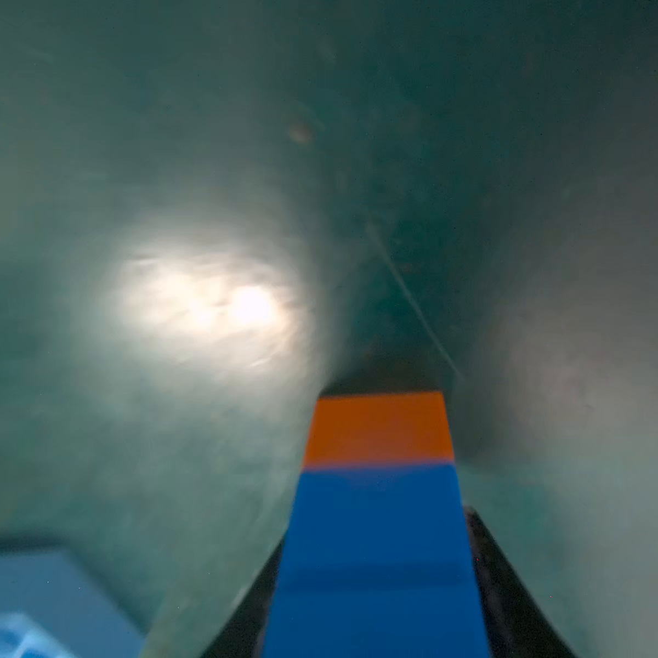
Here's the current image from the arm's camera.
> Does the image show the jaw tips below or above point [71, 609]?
Above.
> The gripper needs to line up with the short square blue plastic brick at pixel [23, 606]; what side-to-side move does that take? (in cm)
Left 11.2 centimetres.
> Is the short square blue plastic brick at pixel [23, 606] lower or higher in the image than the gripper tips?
Lower.
